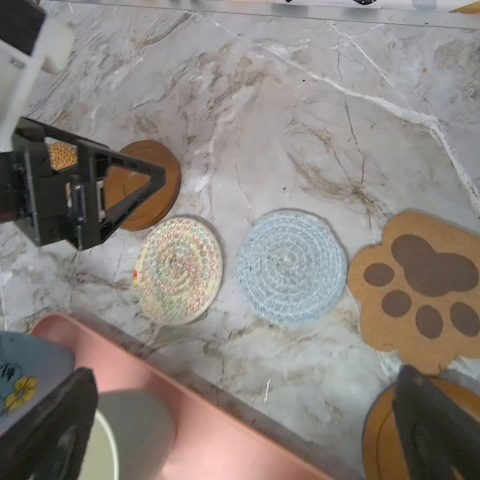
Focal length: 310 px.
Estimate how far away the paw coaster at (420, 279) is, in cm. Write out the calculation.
Real size ~ 11.5 cm
Edges: (401, 358), (456, 227)
Apparent size = sqrt((456 - 401)**2 + (358 - 227)**2) = 142 px
Distance = focal length * real size / apparent size = 310 * 11.5 / 142 = 25.1 cm
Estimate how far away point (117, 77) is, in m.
0.460
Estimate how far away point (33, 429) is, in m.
0.069
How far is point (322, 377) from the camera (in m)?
0.269
